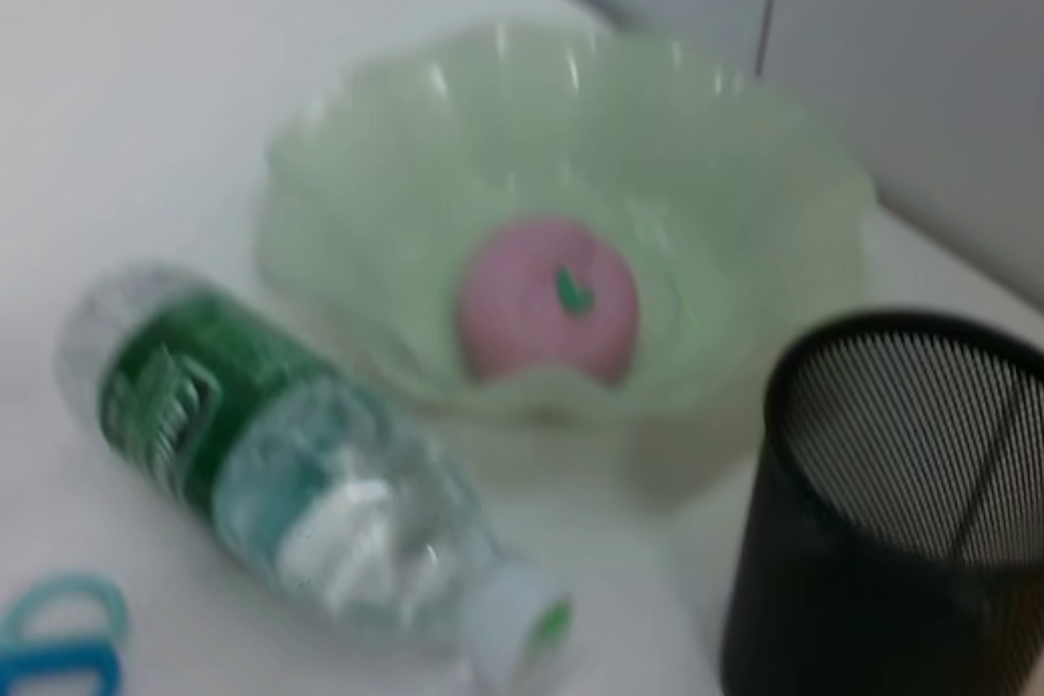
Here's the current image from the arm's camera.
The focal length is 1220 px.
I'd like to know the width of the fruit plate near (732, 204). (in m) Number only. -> 0.210
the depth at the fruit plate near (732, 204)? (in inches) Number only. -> 19.0
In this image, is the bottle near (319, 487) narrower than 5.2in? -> yes
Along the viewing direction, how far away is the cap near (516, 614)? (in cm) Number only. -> 31.7
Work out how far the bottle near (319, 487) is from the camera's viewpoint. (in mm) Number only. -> 334
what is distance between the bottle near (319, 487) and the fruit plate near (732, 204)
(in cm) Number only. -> 22.0
